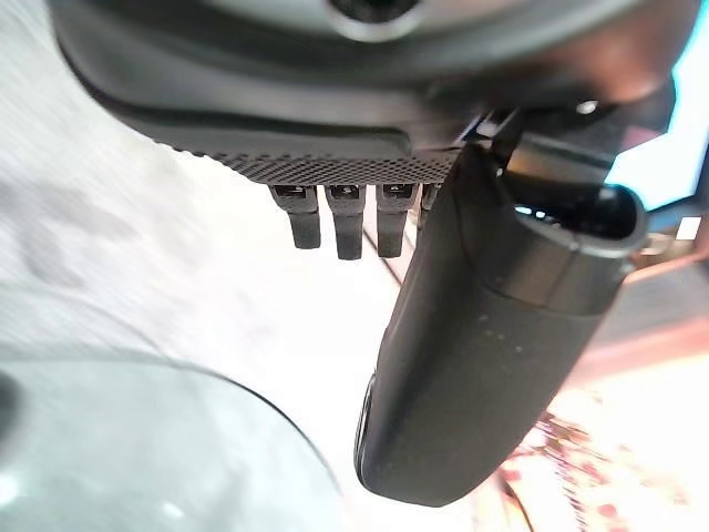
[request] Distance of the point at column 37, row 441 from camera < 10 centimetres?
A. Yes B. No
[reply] B.
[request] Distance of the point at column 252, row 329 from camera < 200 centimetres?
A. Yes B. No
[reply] A.
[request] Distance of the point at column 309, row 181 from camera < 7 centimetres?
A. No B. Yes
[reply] A.
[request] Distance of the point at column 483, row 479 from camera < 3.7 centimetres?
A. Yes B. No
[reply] B.
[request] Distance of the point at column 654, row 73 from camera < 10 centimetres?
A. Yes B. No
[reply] A.
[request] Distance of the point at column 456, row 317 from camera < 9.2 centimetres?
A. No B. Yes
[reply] B.
